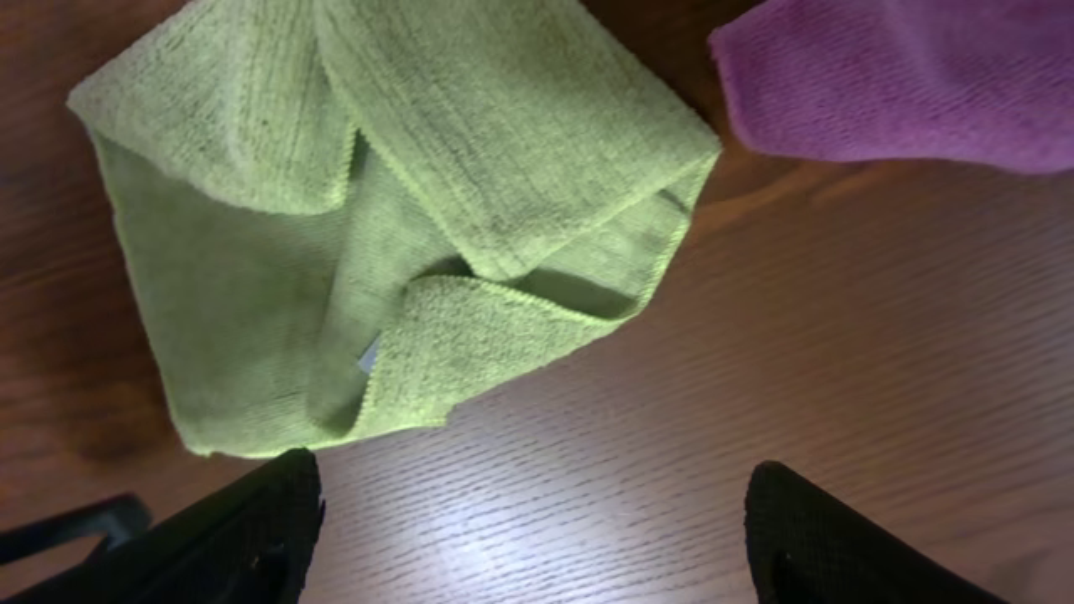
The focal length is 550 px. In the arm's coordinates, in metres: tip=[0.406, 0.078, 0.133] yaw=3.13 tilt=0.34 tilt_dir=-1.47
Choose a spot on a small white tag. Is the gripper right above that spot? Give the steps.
Small white tag: pixel (366, 359)
Going straight down, the gripper lands at: (545, 361)
Error right in the picture ~ -0.073 m
Error up in the picture ~ -0.001 m
Picture right, in the arm's axes = (cos(yaw), sin(yaw)) = (cos(3.13), sin(3.13)) = (-1.000, 0.012)
Picture up, in the arm's axes = (-sin(yaw), cos(yaw)) = (-0.012, -1.000)
Move = error right * picture right + error up * picture up = -0.073 * (-1.000, 0.012) + (-0.001) * (-0.012, -1.000) = (0.073, 0.000) m
Target = tip + move = (0.406, 0.078) + (0.073, 0.000) = (0.479, 0.078) m
Distance to move = sqrt(0.073**2 + 0.000**2) = 0.073 m
Lined up (within 0.02 m)? 0.073 >= 0.02, so no
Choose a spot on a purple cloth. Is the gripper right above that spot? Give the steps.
Purple cloth: pixel (866, 78)
Going straight down, the gripper lands at: (545, 361)
Error right in the picture ~ 0.095 m
Error up in the picture ~ 0.095 m
Picture right, in the arm's axes = (cos(yaw), sin(yaw)) = (cos(3.13), sin(3.13)) = (-1.000, 0.012)
Picture up, in the arm's axes = (-sin(yaw), cos(yaw)) = (-0.012, -1.000)
Move = error right * picture right + error up * picture up = 0.095 * (-1.000, 0.012) + 0.095 * (-0.012, -1.000) = (-0.096, -0.094) m
Target = tip + move = (0.406, 0.078) + (-0.096, -0.094) = (0.310, -0.016) m
Distance to move = sqrt((-0.096)**2 + (-0.094)**2) = 0.134 m
Lined up (within 0.02 m)? 0.134 >= 0.02, so no
